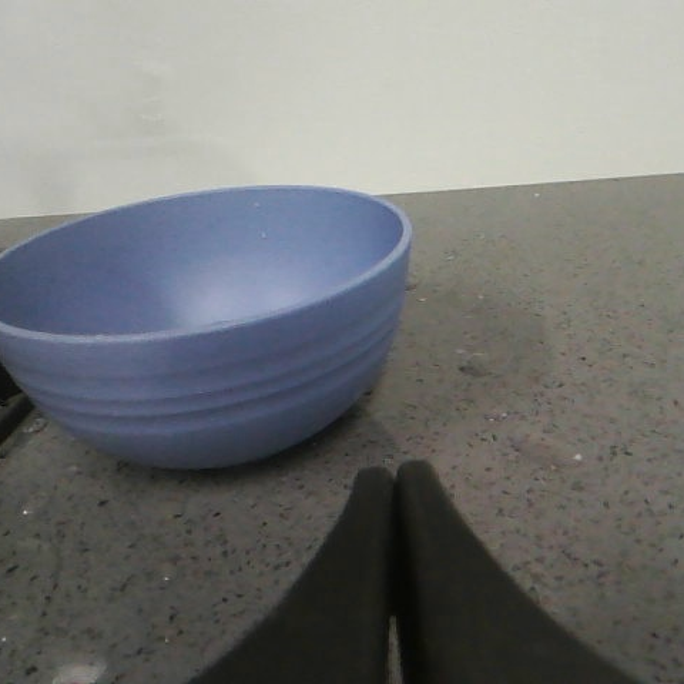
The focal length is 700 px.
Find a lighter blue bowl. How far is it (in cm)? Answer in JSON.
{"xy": [191, 331], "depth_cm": 18.3}
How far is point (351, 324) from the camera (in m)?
0.206
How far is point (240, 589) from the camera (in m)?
0.200
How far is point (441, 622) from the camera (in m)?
0.070
